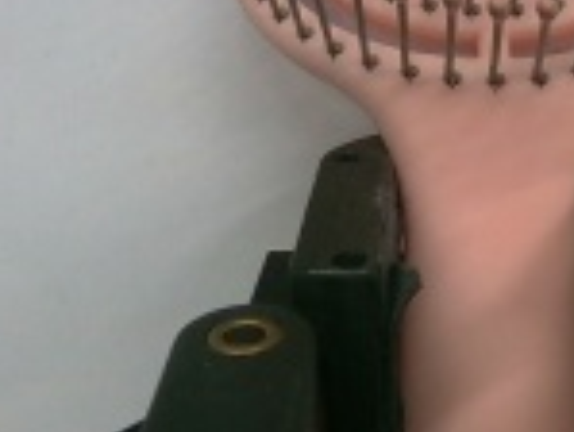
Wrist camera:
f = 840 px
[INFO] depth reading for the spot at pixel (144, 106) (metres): 0.130
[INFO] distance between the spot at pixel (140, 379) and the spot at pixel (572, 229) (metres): 0.061
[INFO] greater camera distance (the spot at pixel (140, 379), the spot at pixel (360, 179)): spot at pixel (140, 379)
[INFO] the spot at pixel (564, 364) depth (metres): 0.087
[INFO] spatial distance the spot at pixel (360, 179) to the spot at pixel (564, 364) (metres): 0.031
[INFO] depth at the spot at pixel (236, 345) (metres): 0.078
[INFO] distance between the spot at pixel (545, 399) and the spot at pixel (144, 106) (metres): 0.075
